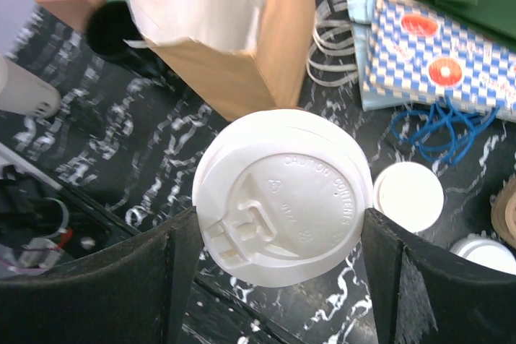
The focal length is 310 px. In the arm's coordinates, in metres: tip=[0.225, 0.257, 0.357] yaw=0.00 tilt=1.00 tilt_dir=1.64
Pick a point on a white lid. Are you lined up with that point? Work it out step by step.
White lid: pixel (408, 193)
Going straight down, the gripper lands at: (281, 213)
Offset right in the image ≈ 0.124 m
Offset up in the image ≈ 0.026 m
Image right, in the arm's axes = (cos(yaw), sin(yaw)) = (cos(0.00), sin(0.00)) = (1.000, 0.000)
Image up, in the arm's axes = (-sin(yaw), cos(yaw)) = (0.000, 1.000)
Move = offset right × image right + offset up × image up = 0.124 × (1.000, 0.000) + 0.026 × (0.000, 1.000) = (0.124, 0.026) m
Goal = tip + move = (0.225, 0.257) + (0.124, 0.026) = (0.349, 0.283) m
Length of the move = √(0.124² + 0.026²) = 0.127 m
Lined up (within 0.02 m)? 0.127 ≥ 0.02, so no
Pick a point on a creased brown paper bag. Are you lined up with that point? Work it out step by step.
Creased brown paper bag: pixel (247, 81)
Going straight down, the gripper lands at: (281, 213)
Offset right in the image ≈ -0.054 m
Offset up in the image ≈ 0.131 m
Image right, in the arm's axes = (cos(yaw), sin(yaw)) = (cos(0.00), sin(0.00)) = (1.000, 0.000)
Image up, in the arm's axes = (-sin(yaw), cos(yaw)) = (0.000, 1.000)
Move = offset right × image right + offset up × image up = -0.054 × (1.000, 0.000) + 0.131 × (0.000, 1.000) = (-0.054, 0.131) m
Goal = tip + move = (0.225, 0.257) + (-0.054, 0.131) = (0.171, 0.388) m
Length of the move = √((-0.054)² + 0.131²) = 0.142 m
Lined up (within 0.02 m)? 0.142 ≥ 0.02, so no
